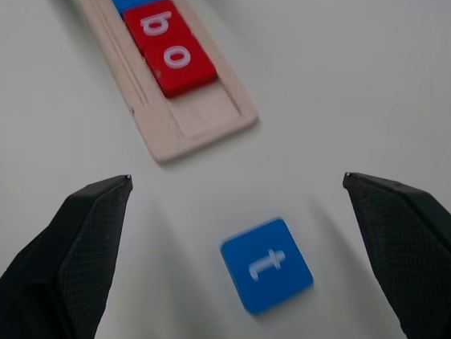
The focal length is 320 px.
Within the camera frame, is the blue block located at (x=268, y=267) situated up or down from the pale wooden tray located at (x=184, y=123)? down
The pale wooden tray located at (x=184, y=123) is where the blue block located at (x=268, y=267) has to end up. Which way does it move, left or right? left
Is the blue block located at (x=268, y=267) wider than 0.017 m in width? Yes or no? yes
